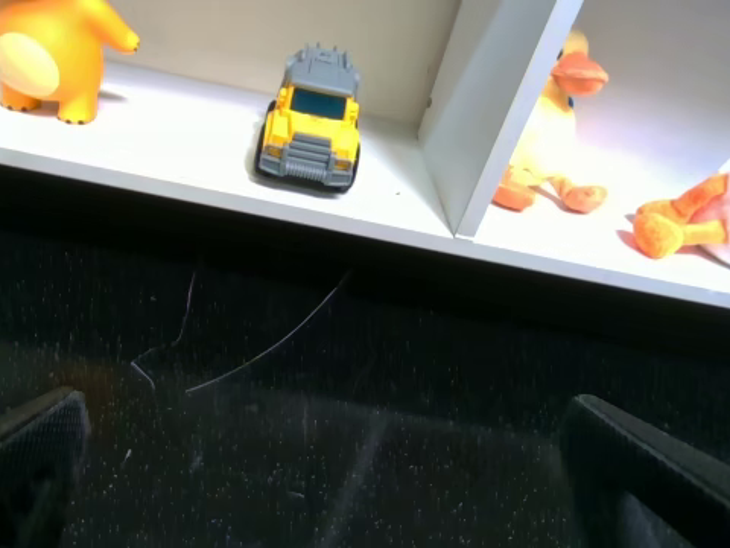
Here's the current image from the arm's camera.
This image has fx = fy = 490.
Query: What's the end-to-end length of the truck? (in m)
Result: 0.082 meters
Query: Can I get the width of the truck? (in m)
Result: 0.054 meters
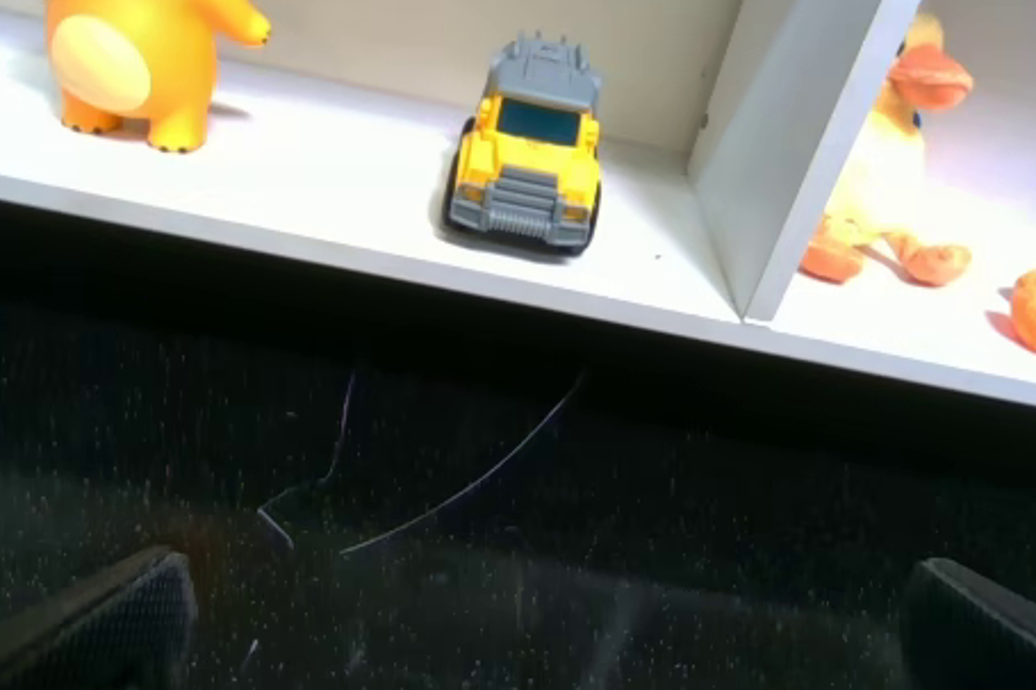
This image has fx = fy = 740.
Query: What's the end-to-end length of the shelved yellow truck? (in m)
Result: 0.082 meters
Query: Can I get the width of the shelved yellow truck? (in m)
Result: 0.052 meters
